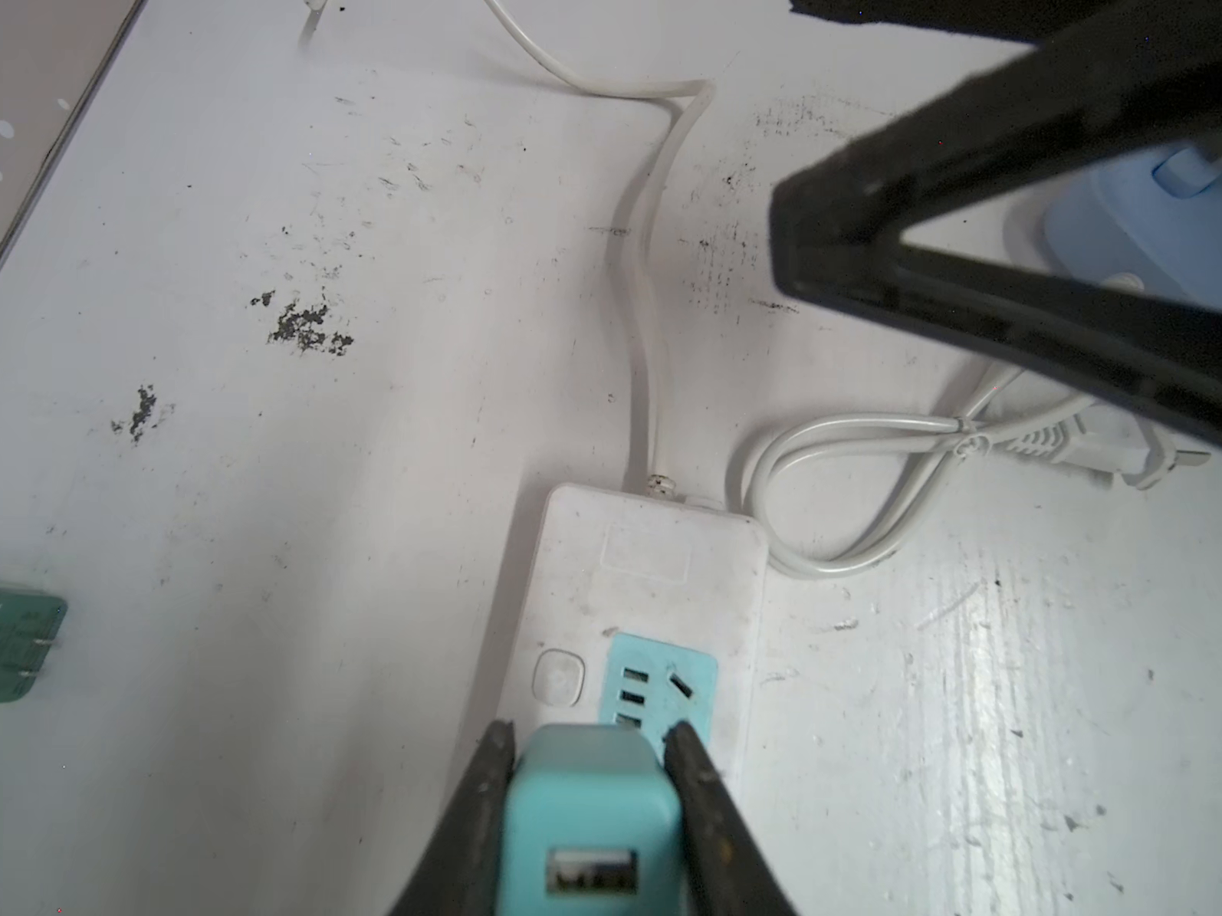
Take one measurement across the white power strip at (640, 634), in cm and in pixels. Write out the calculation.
Real span ≈ 7.7 cm
Opposite edges: (523, 610), (755, 658)
Apparent span = √((755 - 523)² + (658 - 610)²) = 237 px
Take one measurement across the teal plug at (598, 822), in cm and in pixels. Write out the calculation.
Real span ≈ 2.4 cm
Opposite edges: (504, 822), (681, 822)
Apparent span = 681 - 504 = 177 px
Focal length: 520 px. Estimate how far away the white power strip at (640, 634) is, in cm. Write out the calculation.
Depth = focal length · real span / apparent span = 520 · 7.7 / 237 = 16.9 cm
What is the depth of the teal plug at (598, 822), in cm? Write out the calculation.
Depth = focal length · real span / apparent span = 520 · 2.4 / 177 = 7.1 cm
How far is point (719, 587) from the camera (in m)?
0.170
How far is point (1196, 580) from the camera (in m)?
0.177
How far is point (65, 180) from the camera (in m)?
0.326
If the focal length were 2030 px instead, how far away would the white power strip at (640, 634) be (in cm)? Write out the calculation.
Depth = focal length · real span / apparent span = 2030 · 7.7 / 237 = 66.0 cm
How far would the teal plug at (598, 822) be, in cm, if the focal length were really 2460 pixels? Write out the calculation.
Depth = focal length · real span / apparent span = 2460 · 2.4 / 177 = 33.4 cm
